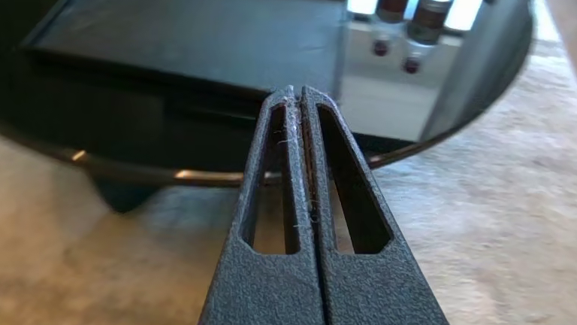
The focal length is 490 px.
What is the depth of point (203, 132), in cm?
50.5
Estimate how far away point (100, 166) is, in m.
0.468
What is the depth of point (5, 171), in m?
0.978
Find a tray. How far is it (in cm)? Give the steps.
Location: (180, 25)
Opposite edges: (52, 8), (340, 54)
Apparent span = sqrt((340 - 52)**2 + (54 - 8)**2) = 292 px
True span ~ 36.3 cm
Depth = focal length * true span / apparent span = 490 * 36.3 / 292 = 60.9 cm
